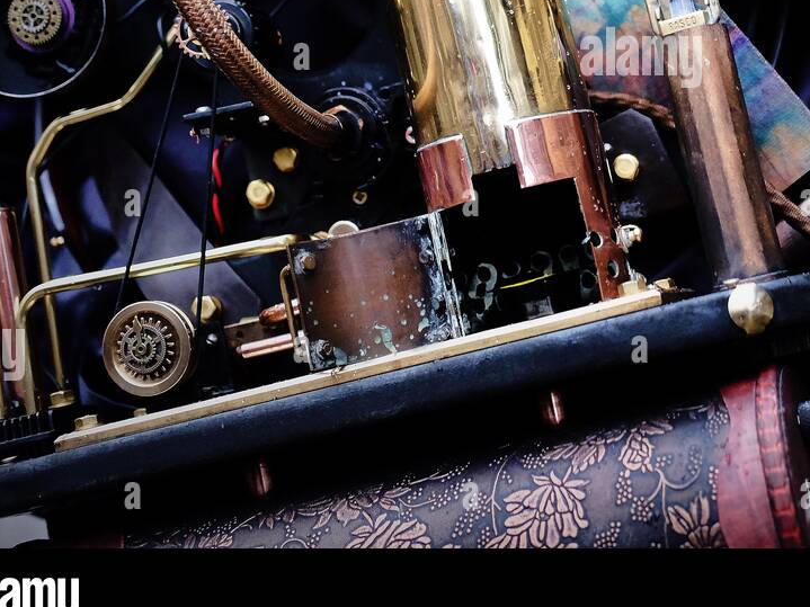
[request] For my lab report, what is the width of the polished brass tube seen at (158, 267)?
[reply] It's about 0.5 centimeters across.
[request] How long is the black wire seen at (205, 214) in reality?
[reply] close to 12.4 centimeters
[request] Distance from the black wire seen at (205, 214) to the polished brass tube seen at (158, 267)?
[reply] Straight line: 3.6 centimeters.
